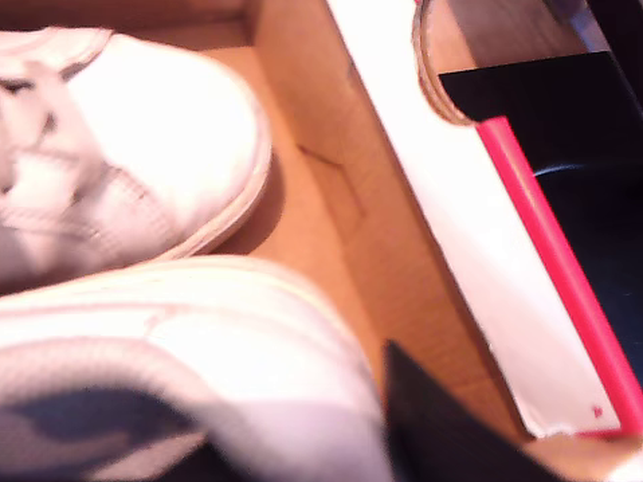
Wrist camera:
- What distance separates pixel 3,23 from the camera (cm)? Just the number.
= 23.3
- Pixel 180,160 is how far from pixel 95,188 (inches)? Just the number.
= 1.1
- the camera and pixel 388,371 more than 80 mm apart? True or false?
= true
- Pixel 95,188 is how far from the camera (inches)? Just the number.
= 7.1
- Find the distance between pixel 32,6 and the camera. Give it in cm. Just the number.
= 23.0
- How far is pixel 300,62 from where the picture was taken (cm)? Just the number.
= 24.1
